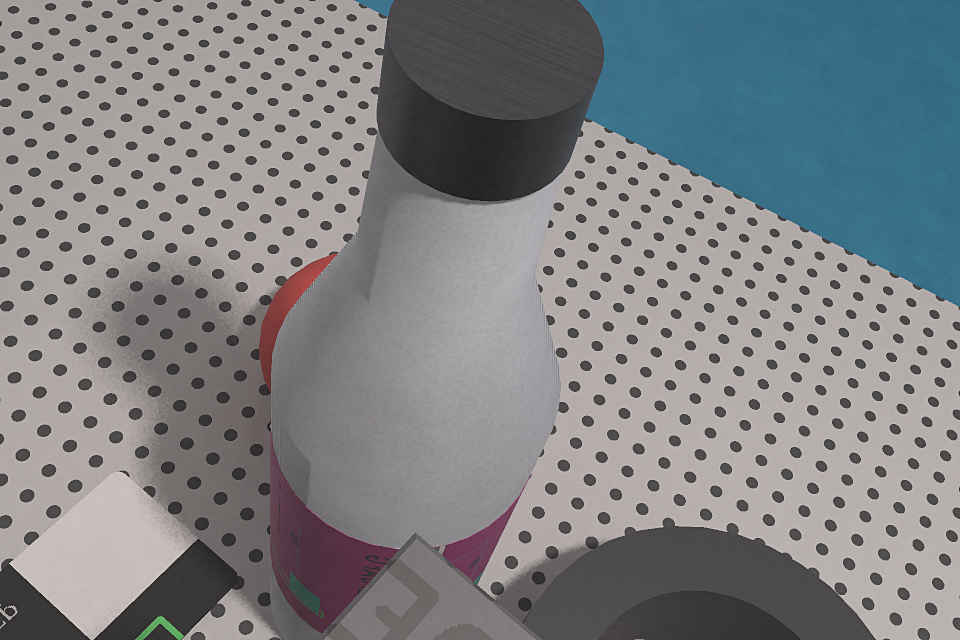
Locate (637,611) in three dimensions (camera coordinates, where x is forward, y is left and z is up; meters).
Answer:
(0.314, -0.045, -0.083)

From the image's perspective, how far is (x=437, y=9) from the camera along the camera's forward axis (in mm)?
151

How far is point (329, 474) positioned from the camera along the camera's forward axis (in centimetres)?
21.1

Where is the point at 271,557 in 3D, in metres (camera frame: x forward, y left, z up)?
(0.298, 0.056, -0.064)

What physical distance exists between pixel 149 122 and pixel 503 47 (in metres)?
0.308

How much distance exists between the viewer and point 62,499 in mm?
342

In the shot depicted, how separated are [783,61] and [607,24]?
0.273 metres

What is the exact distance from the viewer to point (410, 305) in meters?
0.180

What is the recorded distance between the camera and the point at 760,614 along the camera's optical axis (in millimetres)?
311

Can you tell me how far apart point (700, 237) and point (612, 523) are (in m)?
0.132

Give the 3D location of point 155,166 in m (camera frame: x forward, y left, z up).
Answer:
(0.415, 0.122, 0.058)

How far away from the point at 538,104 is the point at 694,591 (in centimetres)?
20.2

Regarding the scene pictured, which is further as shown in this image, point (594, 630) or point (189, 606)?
point (189, 606)

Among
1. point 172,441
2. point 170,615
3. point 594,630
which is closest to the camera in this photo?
point 594,630

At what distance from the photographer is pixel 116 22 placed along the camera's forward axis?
0.450 metres

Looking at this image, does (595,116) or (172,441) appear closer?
(172,441)

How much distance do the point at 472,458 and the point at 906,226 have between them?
4.747ft

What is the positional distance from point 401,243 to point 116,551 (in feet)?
0.686

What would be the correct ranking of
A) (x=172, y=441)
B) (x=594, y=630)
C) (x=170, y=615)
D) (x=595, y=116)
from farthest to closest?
(x=595, y=116) > (x=172, y=441) > (x=170, y=615) > (x=594, y=630)

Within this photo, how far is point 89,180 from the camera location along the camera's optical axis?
406 millimetres

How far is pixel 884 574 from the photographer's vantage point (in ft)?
1.226

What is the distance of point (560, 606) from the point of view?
0.299 m
